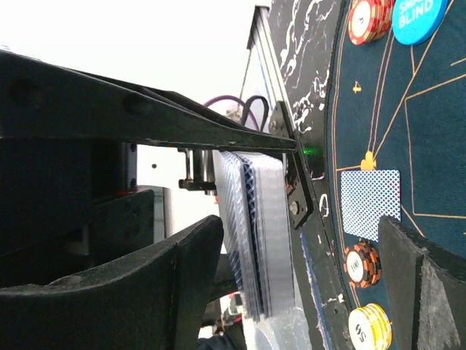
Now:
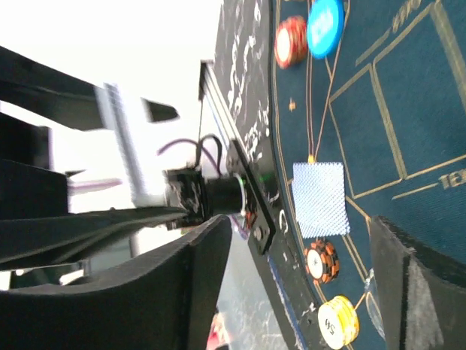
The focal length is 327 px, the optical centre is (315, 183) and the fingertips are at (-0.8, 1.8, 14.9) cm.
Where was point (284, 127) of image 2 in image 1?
[342, 108]
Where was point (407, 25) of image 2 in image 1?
out of view
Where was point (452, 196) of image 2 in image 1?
out of view
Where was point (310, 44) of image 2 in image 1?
[395, 24]
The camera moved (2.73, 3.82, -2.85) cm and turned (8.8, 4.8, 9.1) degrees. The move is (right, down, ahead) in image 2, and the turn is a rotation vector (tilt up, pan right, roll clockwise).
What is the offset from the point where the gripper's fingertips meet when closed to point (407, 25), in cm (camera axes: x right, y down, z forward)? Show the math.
Match in image 1: out of view, so can't triangulate
Depth by eye ≈ 20.2 cm
Right of the camera = (x - centre x) × depth / focal length = (407 - 315) × 20.2 / 327 = 5.7 cm
Down from the camera = (y - centre y) × depth / focal length = (25 - 183) × 20.2 / 327 = -9.8 cm
From the fingertips = (right, down, depth) - fingertips = (5.7, -9.8, 20.2) - (-0.8, 1.8, 14.9) = (6.5, -11.6, 5.3) cm
Between the fingers? no
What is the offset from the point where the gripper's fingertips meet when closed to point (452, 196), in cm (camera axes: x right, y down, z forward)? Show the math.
Match in image 1: out of view, so can't triangulate
Depth by eye ≈ 19.0 cm
Right of the camera = (x - centre x) × depth / focal length = (452 - 315) × 19.0 / 327 = 8.0 cm
Down from the camera = (y - centre y) × depth / focal length = (196 - 183) × 19.0 / 327 = 0.8 cm
From the fingertips = (right, down, depth) - fingertips = (8.0, 0.8, 19.0) - (-0.8, 1.8, 14.9) = (8.8, -1.0, 4.1) cm
Between the fingers? no
